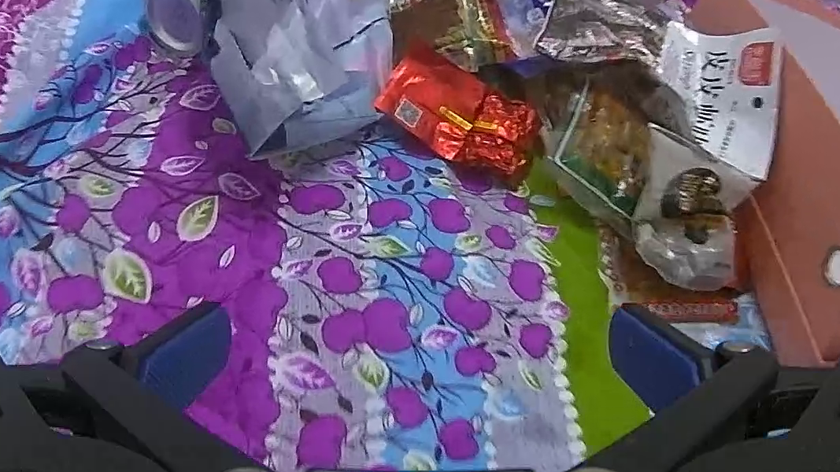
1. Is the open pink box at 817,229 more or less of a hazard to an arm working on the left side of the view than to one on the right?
less
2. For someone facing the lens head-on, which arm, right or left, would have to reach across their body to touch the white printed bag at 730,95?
right
